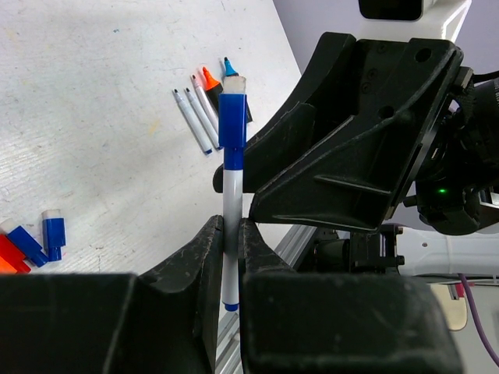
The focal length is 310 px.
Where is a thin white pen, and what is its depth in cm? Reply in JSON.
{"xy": [195, 125], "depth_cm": 37.9}
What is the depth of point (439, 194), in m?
0.25
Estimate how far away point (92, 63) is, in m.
0.29
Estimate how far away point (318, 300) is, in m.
0.03
